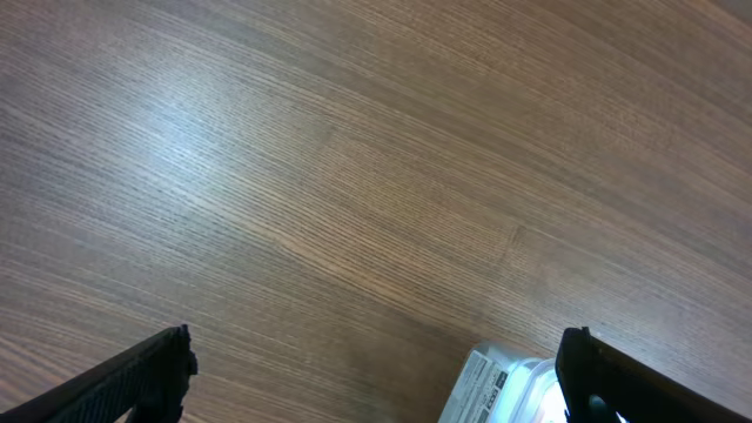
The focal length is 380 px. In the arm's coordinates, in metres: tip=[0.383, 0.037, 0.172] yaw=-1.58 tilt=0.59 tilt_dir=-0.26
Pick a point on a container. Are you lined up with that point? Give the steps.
Container: pixel (508, 391)
Spot straight below the gripper: (333, 287)
Error right in the picture: about 0.093 m
Error up in the picture: about -0.051 m
Picture right, in the arm's axes = (cos(yaw), sin(yaw)) = (cos(-1.58), sin(-1.58)) = (-0.009, -1.000)
Picture up, in the arm's axes = (-sin(yaw), cos(yaw)) = (1.000, -0.009)
Move = error right * picture right + error up * picture up = 0.093 * (-0.009, -1.000) + (-0.051) * (1.000, -0.009) = (-0.052, -0.093) m
New position = tip + move = (0.383, 0.037) + (-0.052, -0.093) = (0.331, -0.056) m
Length of the move = sqrt((-0.052)^2 + (-0.093)^2) = 0.107 m
Lined up (within 0.02 m)? 0.107 >= 0.02, so no
